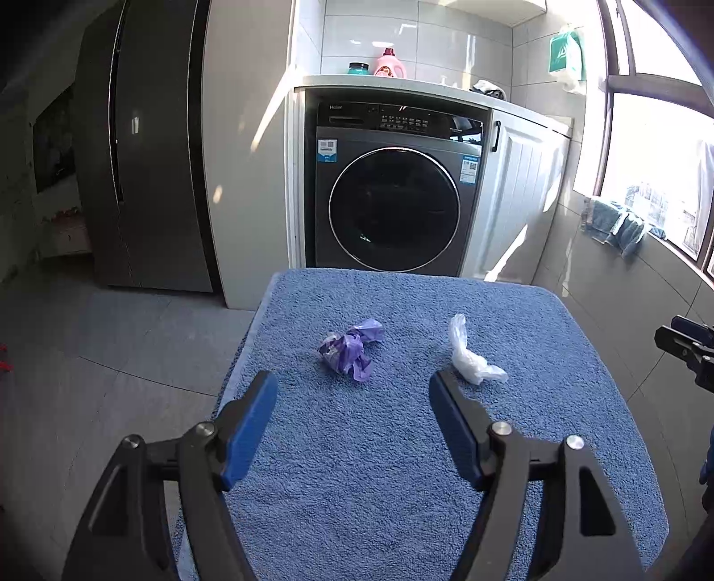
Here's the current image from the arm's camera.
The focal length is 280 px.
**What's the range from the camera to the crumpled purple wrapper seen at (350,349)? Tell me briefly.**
29.3cm or so.

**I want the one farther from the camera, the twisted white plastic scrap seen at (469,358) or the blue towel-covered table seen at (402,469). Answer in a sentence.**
My answer is the twisted white plastic scrap.

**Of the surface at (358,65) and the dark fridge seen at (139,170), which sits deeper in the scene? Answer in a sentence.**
The surface at (358,65) is deeper.

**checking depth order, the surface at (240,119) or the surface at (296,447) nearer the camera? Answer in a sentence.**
That would be the surface at (296,447).

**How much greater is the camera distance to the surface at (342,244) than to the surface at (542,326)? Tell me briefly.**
62.4cm farther.

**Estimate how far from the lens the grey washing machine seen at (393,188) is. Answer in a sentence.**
I'd say 88.5cm.

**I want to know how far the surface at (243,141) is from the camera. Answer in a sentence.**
Its depth is about 74.6cm.

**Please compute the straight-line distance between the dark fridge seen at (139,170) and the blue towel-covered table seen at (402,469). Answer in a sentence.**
I get 135.2cm.

